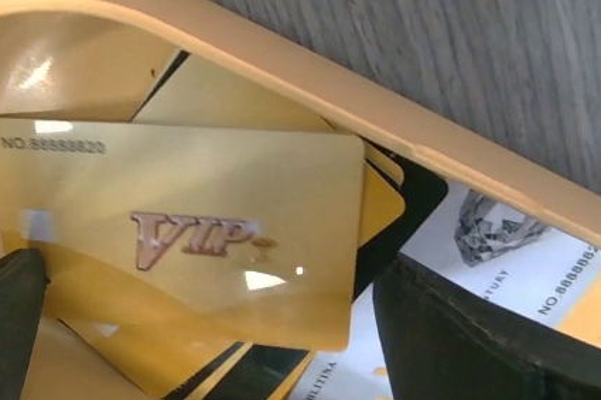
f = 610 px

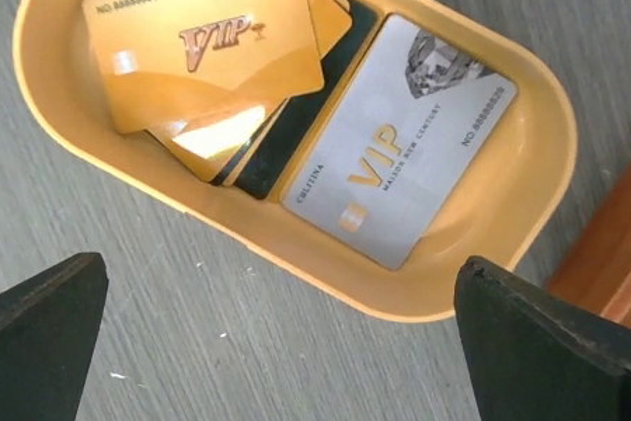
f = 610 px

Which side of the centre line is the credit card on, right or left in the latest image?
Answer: right
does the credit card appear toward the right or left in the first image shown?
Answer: left
